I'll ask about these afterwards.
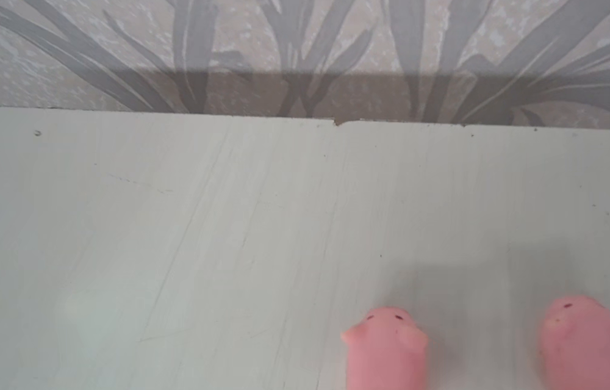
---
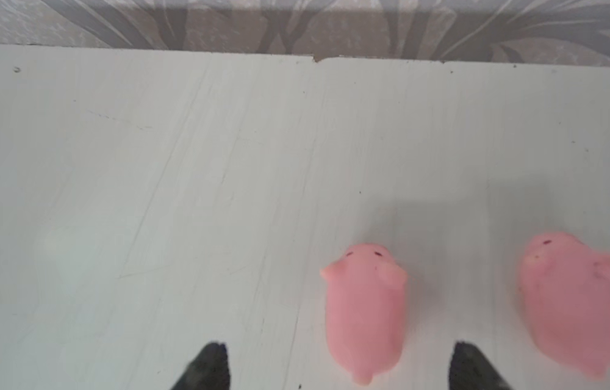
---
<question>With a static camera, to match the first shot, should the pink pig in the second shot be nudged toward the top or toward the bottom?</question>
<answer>toward the bottom</answer>
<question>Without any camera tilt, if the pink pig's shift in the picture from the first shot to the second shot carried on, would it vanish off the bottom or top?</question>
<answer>top</answer>
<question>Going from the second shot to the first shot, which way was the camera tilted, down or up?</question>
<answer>up</answer>
